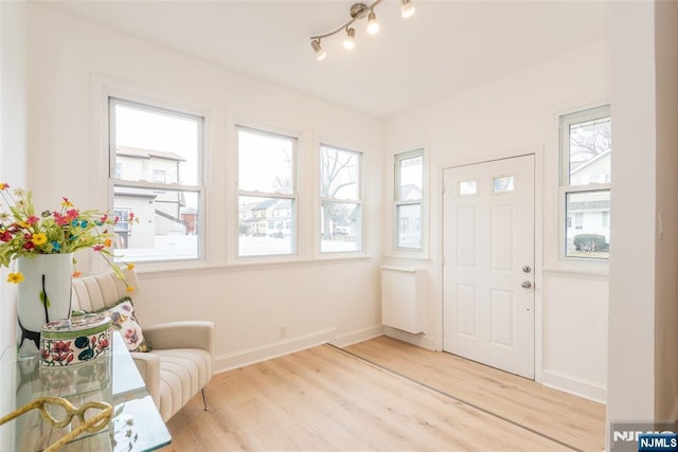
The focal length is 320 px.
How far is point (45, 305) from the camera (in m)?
1.250
